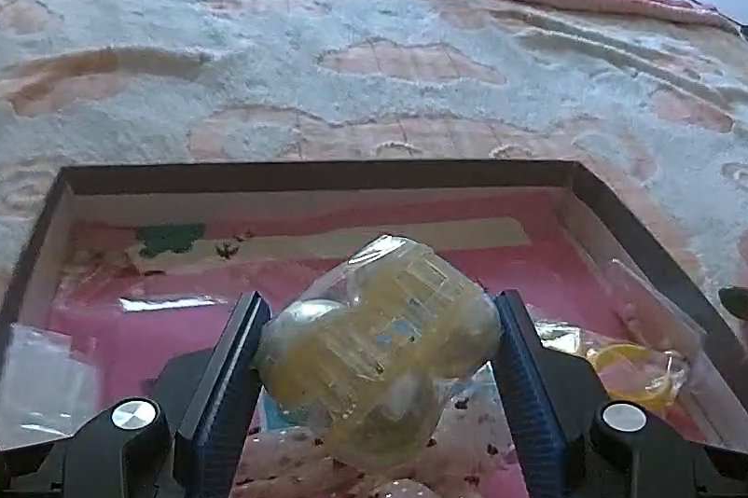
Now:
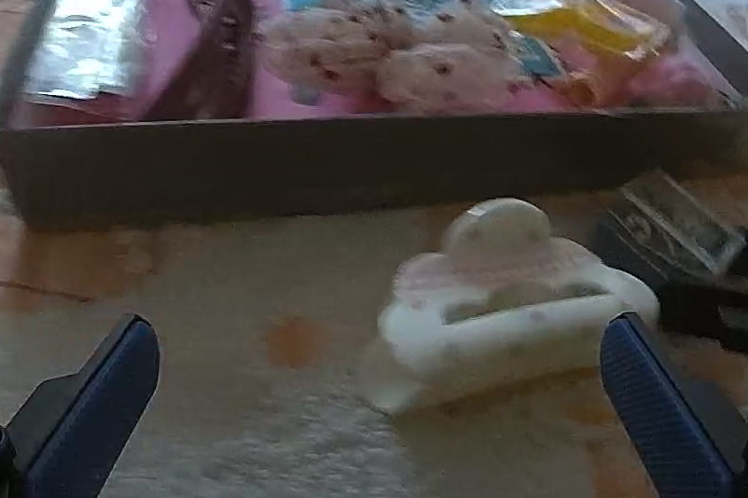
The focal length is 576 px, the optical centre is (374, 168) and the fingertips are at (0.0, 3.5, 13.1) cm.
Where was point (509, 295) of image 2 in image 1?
out of view
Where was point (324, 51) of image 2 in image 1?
[273, 493]
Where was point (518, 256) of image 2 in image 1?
out of view
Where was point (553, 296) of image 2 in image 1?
out of view
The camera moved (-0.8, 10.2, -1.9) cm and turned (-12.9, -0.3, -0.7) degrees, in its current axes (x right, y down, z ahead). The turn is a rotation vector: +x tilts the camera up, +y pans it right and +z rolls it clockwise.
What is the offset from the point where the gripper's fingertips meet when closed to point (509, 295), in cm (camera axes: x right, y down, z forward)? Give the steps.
Same point in image 1: out of view, so can't triangulate
Depth ≈ 13.0 cm
Right of the camera ≈ 3.2 cm
Down from the camera ≈ 3.0 cm
Offset = (right, down, depth) - fingertips = (3.2, 3.0, 13.0) - (0.0, 3.5, 13.1) = (3.2, -0.5, -0.1) cm
Between the fingers? maybe
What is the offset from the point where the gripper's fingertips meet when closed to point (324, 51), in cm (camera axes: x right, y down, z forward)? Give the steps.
Same point in image 1: (273, 493)
Lens distortion: too large to triangulate
Depth ≈ 18.5 cm
Right of the camera = (x - centre x) × depth / focal length = (324 - 374) × 18.5 / 576 = -1.6 cm
Down from the camera = (y - centre y) × depth / focal length = (51 - 168) × 18.5 / 576 = -3.8 cm
Offset = (right, down, depth) - fingertips = (-1.6, -3.8, 18.5) - (0.0, 3.5, 13.1) = (-1.6, -7.3, 5.4) cm
Between the fingers? no
